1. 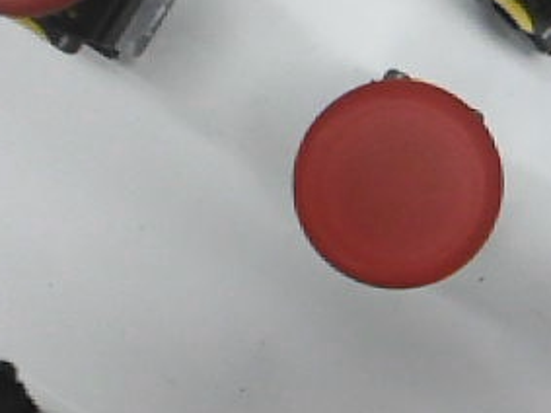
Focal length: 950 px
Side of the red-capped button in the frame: right.
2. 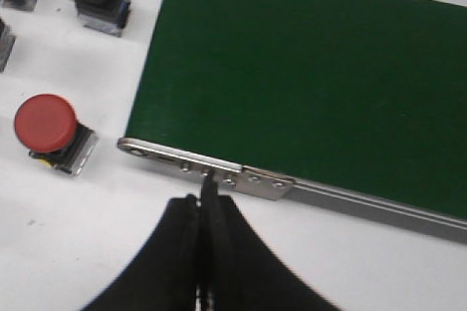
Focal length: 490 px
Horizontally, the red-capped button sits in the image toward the left.
